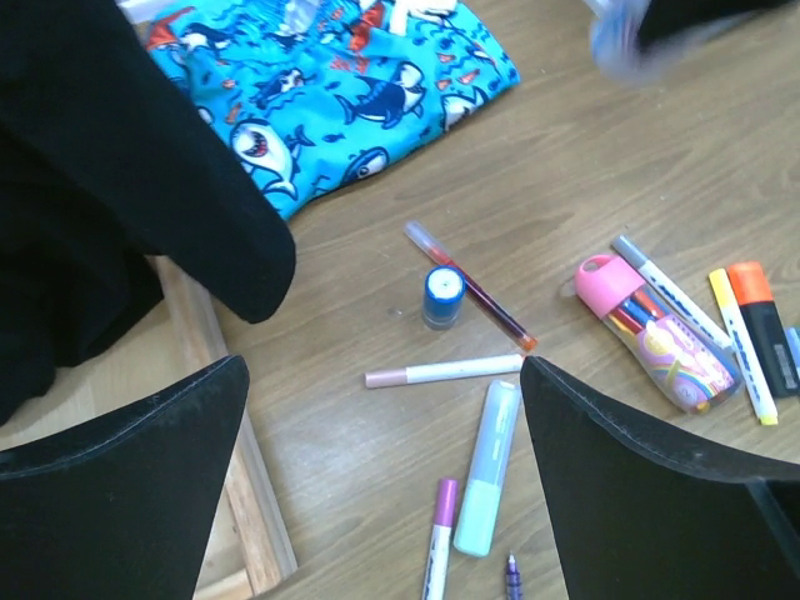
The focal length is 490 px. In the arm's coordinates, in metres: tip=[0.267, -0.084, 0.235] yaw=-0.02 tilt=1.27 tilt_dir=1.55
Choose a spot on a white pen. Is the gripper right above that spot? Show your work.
White pen: at (665, 286)
Where the gripper would land: (396, 451)
Gap right in the picture ≈ 0.215 m
Gap up in the picture ≈ 0.122 m
Picture right, in the arm's axes = (cos(yaw), sin(yaw)) = (cos(-0.02), sin(-0.02)) = (1.000, -0.020)
Picture up, in the arm's axes = (-sin(yaw), cos(yaw)) = (0.020, 1.000)
Move = gap right × picture right + gap up × picture up = 0.215 × (1.000, -0.020) + 0.122 × (0.020, 1.000) = (0.217, 0.118) m
Target = tip + move = (0.267, -0.084) + (0.217, 0.118) = (0.484, 0.034) m
Distance to move = √(0.217² + 0.118²) = 0.247 m
Lined up (within 0.02 m)? 0.247 ≥ 0.02, so no
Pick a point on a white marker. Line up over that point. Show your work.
White marker: at (763, 400)
Where the gripper would land: (396, 451)
Gap right in the picture ≈ 0.269 m
Gap up in the picture ≈ 0.032 m
Picture right, in the arm's axes = (cos(yaw), sin(yaw)) = (cos(-0.02), sin(-0.02)) = (1.000, -0.020)
Picture up, in the arm's axes = (-sin(yaw), cos(yaw)) = (0.020, 1.000)
Move = gap right × picture right + gap up × picture up = 0.269 × (1.000, -0.020) + 0.032 × (0.020, 1.000) = (0.270, 0.027) m
Target = tip + move = (0.267, -0.084) + (0.270, 0.027) = (0.537, -0.057) m
Distance to move = √(0.270² + 0.027²) = 0.271 m
Lined up to begin with (within 0.02 m)? 0.271 ≥ 0.02, so no
